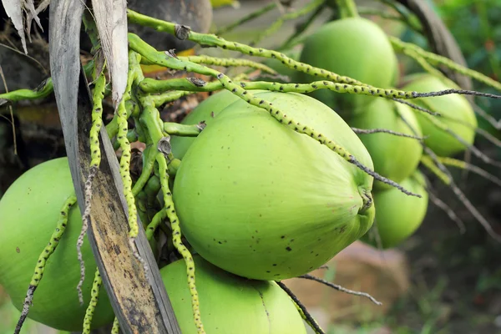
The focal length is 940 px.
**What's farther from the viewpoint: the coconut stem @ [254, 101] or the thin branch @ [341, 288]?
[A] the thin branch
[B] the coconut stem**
[A] the thin branch

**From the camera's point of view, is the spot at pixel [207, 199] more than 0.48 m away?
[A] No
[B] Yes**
[B] Yes

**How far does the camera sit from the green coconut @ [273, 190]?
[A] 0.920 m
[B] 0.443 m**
[A] 0.920 m

